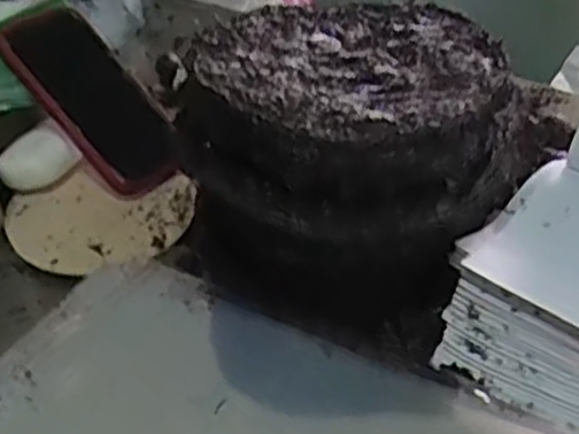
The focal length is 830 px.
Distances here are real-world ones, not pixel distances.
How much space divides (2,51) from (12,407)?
303mm

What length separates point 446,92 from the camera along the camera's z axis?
1.685ft

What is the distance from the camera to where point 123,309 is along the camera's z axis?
0.549 meters

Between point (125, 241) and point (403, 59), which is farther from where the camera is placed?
point (125, 241)

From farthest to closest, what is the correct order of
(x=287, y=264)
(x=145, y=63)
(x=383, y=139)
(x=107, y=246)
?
(x=145, y=63) → (x=107, y=246) → (x=287, y=264) → (x=383, y=139)

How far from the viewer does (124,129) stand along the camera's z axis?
0.672 m

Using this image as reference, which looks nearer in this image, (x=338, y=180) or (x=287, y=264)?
(x=338, y=180)

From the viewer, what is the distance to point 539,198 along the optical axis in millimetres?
575

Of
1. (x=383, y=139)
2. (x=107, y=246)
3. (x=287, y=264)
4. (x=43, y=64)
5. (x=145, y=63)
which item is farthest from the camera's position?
(x=145, y=63)

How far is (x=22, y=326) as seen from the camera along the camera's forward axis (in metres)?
0.571

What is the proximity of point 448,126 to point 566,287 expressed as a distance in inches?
6.28

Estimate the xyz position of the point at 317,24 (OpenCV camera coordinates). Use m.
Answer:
(0.020, -0.137, 0.607)

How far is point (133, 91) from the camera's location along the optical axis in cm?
68.7

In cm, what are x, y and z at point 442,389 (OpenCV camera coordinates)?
(9.1, 10.3, 48.7)

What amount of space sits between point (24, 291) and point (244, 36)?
23.7cm

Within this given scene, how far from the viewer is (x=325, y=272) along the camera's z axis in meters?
0.539

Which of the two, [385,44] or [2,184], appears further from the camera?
[2,184]

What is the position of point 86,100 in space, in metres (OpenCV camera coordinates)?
(-0.159, -0.091, 0.669)

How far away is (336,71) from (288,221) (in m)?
0.121

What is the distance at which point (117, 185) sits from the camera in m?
0.653

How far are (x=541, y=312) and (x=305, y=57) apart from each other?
0.225 meters

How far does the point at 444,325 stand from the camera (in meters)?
0.509

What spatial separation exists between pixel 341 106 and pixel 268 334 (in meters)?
0.148
